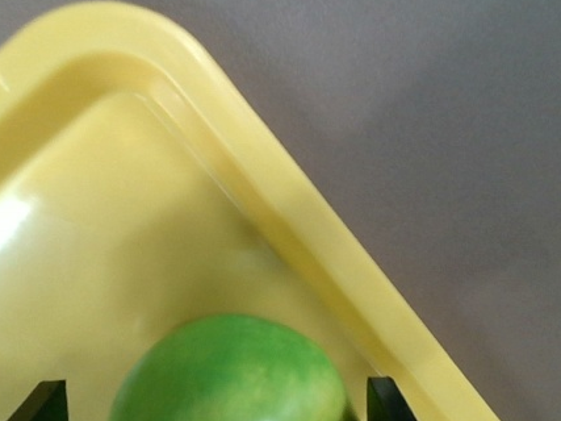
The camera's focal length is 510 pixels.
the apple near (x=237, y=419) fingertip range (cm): 3.7
